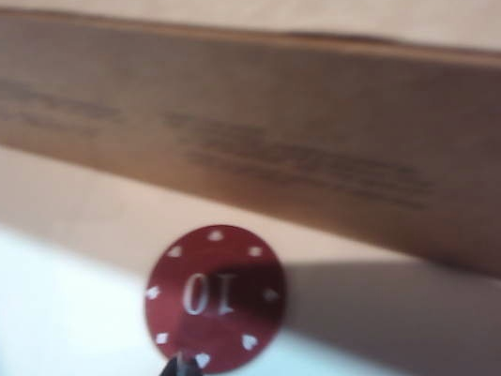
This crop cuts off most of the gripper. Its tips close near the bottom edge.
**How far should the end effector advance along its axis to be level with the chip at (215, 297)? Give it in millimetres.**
19 mm

